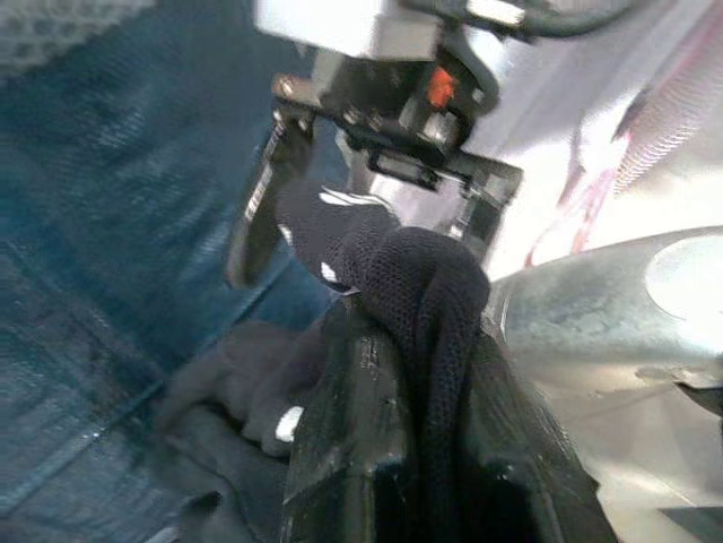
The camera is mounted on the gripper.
the dark garment near [424, 294] range from camera - 7.2 centimeters
the spot at [210, 294] range from camera - 31.0 centimeters
the spot at [145, 44] range from camera - 19.6 centimeters
